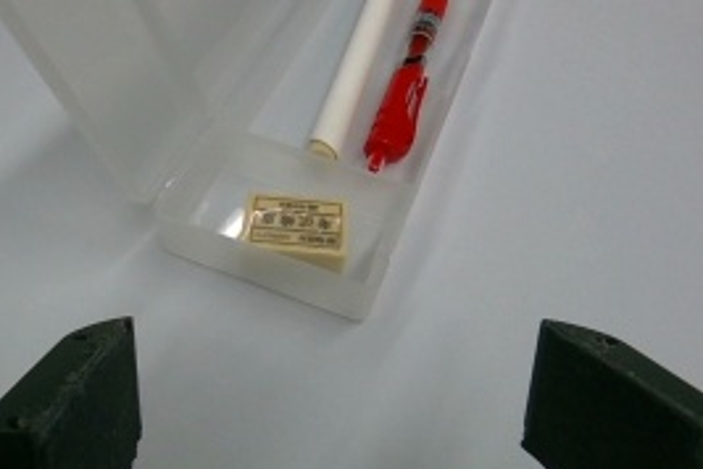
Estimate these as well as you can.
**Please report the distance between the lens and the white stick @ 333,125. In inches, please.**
Approx. 8.1 inches.

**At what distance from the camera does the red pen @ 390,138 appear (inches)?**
Approx. 8.1 inches.

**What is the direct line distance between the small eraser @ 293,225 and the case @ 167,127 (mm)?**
Approx. 52 millimetres.

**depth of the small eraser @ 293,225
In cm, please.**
Approx. 17.8 centimetres.

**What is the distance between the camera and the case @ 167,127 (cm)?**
Approx. 18.3 centimetres.

